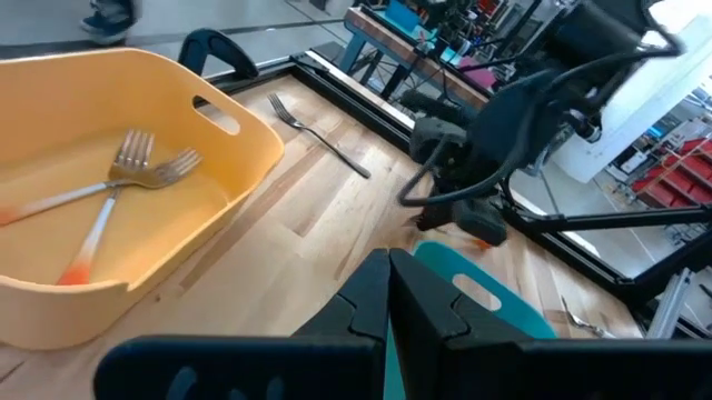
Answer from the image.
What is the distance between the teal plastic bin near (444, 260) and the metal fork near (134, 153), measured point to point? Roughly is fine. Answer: A straight line from the teal plastic bin near (444, 260) to the metal fork near (134, 153) would be 11 inches long.
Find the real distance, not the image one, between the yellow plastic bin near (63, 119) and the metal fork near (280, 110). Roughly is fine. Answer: A string stretched from the yellow plastic bin near (63, 119) to the metal fork near (280, 110) would measure 11 inches.
